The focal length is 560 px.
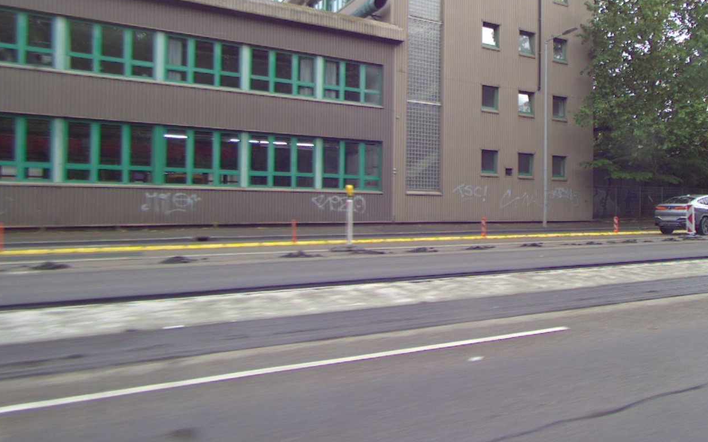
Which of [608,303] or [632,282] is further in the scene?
[632,282]

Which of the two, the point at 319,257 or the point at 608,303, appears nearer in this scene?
the point at 608,303

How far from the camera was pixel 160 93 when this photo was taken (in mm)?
24798

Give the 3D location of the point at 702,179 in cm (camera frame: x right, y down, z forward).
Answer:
(2953, -332, 4391)

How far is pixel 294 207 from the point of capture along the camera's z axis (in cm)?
2737

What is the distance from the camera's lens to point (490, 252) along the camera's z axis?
1279 centimetres

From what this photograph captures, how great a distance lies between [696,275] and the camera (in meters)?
10.5

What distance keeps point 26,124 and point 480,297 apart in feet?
84.2

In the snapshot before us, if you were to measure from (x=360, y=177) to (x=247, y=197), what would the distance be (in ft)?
19.3

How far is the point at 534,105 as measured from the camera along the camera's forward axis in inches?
1312

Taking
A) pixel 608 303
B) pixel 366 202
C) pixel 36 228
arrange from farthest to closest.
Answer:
pixel 366 202, pixel 36 228, pixel 608 303

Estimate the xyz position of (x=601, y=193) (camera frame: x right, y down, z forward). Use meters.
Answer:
(19.25, -1.99, 41.26)

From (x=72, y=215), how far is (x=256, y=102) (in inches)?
345

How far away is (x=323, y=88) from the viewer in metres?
28.1

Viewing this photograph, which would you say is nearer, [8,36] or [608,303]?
[608,303]

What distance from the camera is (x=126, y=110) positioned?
24.3 meters

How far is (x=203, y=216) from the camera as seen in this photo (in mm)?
25714

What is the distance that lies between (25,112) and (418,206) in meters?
17.9

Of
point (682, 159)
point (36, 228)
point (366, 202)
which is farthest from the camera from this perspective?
point (682, 159)

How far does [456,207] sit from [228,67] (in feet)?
48.8

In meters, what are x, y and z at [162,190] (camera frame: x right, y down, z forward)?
(-8.11, -1.29, 25.05)

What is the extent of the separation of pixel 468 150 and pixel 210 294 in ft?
82.1

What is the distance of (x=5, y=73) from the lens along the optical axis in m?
22.6
